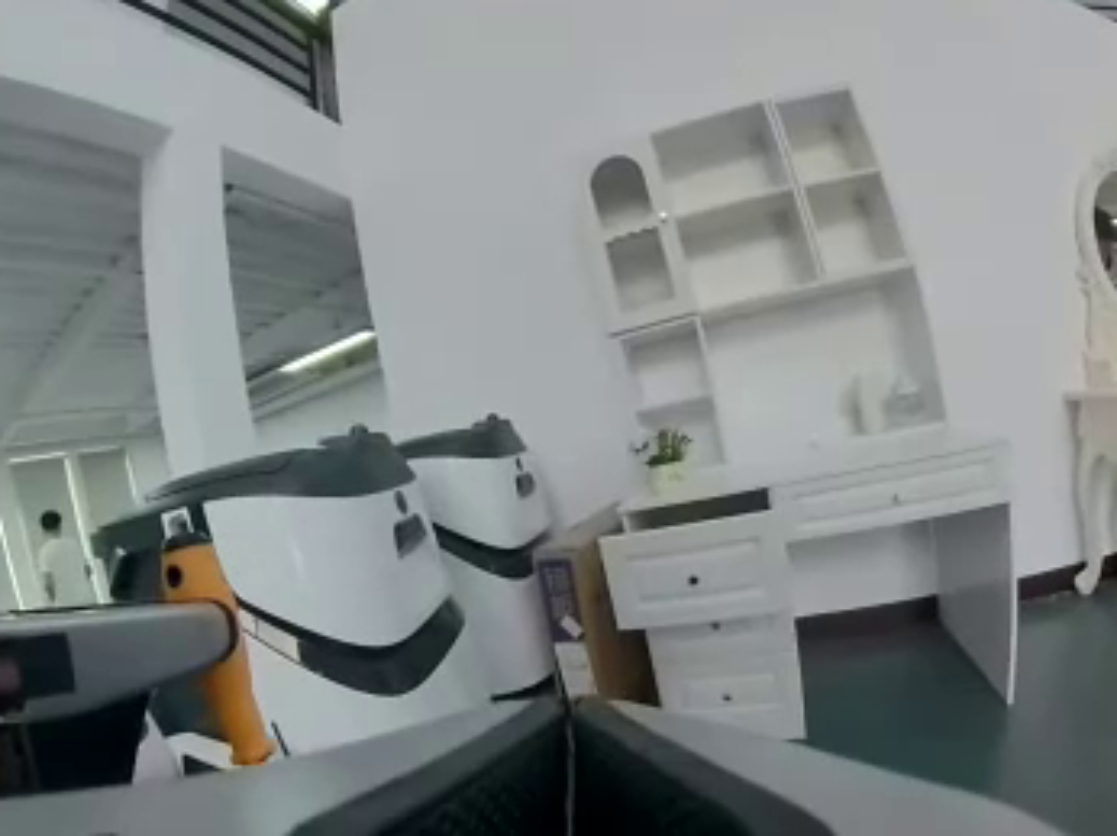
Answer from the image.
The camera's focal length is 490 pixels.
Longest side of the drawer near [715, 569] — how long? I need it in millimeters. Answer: 370 millimeters
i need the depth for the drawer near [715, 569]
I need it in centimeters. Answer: 97.2 centimeters
